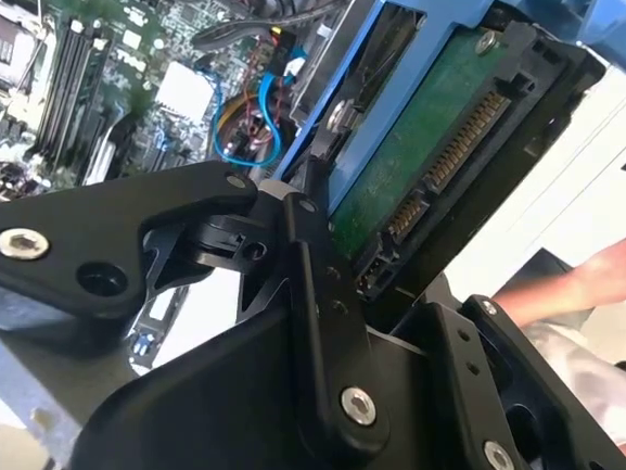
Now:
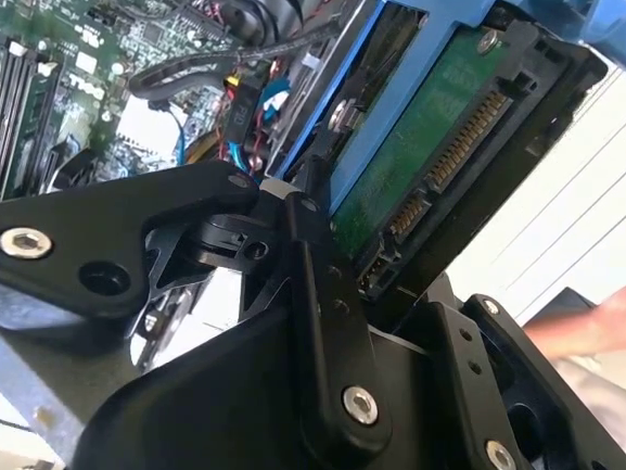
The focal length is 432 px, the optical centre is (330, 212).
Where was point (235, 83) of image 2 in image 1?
[279, 31]
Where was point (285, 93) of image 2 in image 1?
[302, 60]
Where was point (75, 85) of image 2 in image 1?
[121, 58]
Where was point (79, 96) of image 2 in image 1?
[124, 68]
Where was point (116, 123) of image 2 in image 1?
[155, 91]
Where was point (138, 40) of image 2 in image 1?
[176, 20]
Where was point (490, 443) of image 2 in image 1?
on the gripper
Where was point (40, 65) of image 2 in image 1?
[96, 40]
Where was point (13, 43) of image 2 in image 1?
[74, 22]
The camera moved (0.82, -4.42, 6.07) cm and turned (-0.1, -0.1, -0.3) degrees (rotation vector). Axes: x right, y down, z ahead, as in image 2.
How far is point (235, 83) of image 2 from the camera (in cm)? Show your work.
Same point in image 1: (279, 31)
Lens distortion: small
Corrected for the turn = (279, 31) rotated by (0.1, 0.1, 0.3) degrees = (281, 30)
Shift in y = 30 − 83 = -53 px
Pixels from centre = 30 − 212 = -182 px
Depth = (focal length × move down − pixels from centre × move ahead) ÷ shift = (432 × (-4.42) − (-182) × 6.07) ÷ (-53) = (-1909.44 − (-1104.74)) ÷ (-53) = -804.7 ÷ (-53) = 15.2 cm
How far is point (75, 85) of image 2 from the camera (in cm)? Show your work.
Same point in image 1: (121, 58)
Lens distortion: small
Corrected for the turn = (121, 58) rotated by (0.1, 0.1, 0.3) degrees = (123, 56)
Shift in x = 123 − 75 = 48 px
Pixels from centre = 123 − 330 = -207 px
Depth = (focal length × move right − pixels from centre × move ahead) ÷ shift = (432 × 0.82 − (-207) × 6.07) ÷ 48 = (354.24 − (-1256.49)) ÷ 48 = 1610.73 ÷ 48 = 33.6 cm
